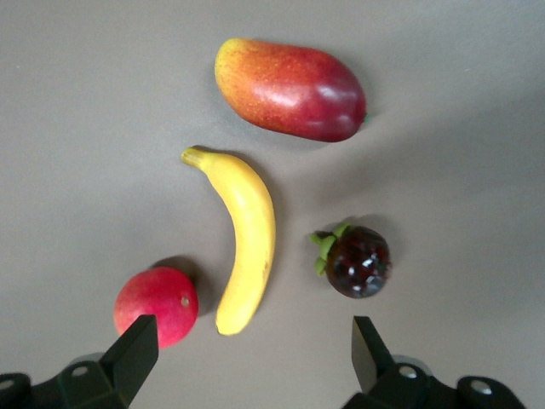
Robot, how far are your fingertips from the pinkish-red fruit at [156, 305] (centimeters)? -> approximately 16.2 cm
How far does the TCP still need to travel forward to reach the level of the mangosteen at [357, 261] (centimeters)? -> approximately 10.6 cm
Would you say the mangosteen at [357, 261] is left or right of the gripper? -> right
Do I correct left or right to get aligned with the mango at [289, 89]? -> right
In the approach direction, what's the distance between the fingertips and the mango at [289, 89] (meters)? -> approximately 0.078 m
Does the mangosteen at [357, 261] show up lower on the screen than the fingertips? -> no
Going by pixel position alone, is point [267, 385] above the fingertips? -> no
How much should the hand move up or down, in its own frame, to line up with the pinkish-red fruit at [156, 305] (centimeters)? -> 3.6 cm down
